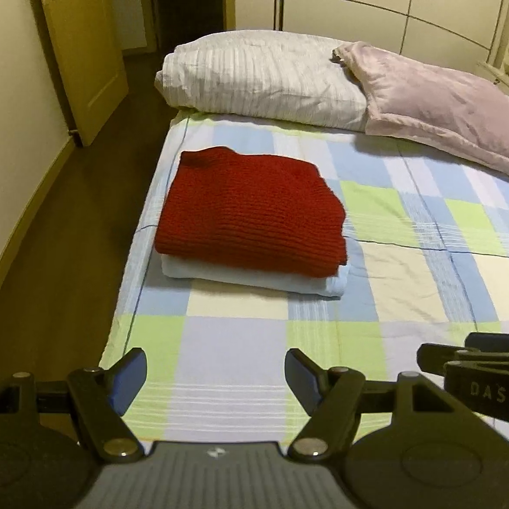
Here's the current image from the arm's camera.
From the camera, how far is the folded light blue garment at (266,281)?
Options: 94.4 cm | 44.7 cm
44.7 cm
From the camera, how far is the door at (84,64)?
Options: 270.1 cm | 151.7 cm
151.7 cm
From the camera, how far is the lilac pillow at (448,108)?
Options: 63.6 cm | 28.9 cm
63.6 cm
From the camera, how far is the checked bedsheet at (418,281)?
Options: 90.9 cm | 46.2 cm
46.2 cm
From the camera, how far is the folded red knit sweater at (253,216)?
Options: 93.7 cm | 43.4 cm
43.4 cm
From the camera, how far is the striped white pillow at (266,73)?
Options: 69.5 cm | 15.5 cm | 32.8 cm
69.5 cm
